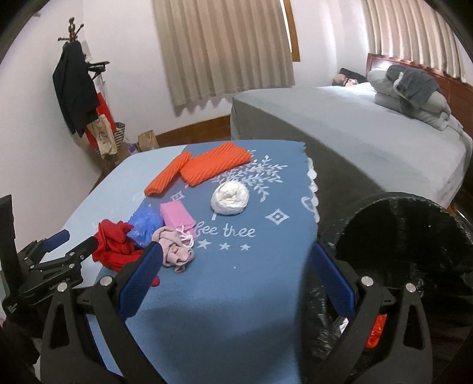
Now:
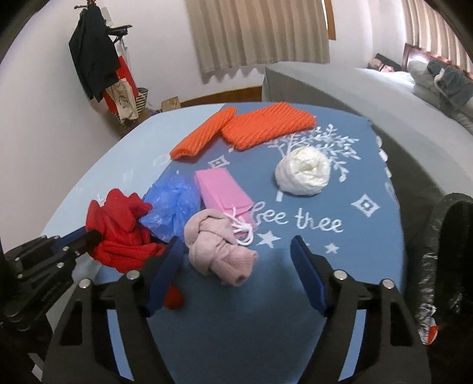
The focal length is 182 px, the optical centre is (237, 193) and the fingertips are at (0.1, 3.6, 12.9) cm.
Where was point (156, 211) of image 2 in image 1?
[136, 229]
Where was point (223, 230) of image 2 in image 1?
[173, 237]
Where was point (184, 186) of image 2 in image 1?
[152, 214]
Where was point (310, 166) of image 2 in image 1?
[229, 195]
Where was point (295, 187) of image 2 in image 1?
[222, 209]
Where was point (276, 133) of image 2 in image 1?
[218, 170]
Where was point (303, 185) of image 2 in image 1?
[225, 207]
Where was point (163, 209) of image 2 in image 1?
[140, 227]
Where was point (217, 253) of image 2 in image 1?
[169, 250]
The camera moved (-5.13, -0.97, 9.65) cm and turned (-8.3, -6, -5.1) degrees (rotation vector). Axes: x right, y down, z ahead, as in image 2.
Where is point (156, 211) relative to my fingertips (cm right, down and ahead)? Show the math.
In image 1: (136, 229)
Lens distortion: too large to triangulate
Estimated depth ≈ 13.3 cm
Right of the camera ≈ -6.4 cm
Down from the camera ≈ 1.4 cm
Offset = (right, down, depth) − fingertips = (-6.4, 1.4, 13.3) − (0.1, 3.6, 12.9) = (-6.5, -2.2, 0.4) cm
If I closed now, would that point be between the fingertips? no
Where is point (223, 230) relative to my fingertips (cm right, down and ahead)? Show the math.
In image 1: (173, 237)
Lens distortion: too large to triangulate
Estimated depth ≈ 12.5 cm
Right of the camera = (x − centre x) × depth / focal length = (223 − 237) × 12.5 / 182 = -1.0 cm
Down from the camera = (y − centre y) × depth / focal length = (230 − 193) × 12.5 / 182 = 2.5 cm
Offset = (right, down, depth) − fingertips = (-1.0, 2.5, 12.5) − (0.1, 3.6, 12.9) = (-1.1, -1.1, -0.4) cm
If I closed now, would that point be between the fingertips? maybe
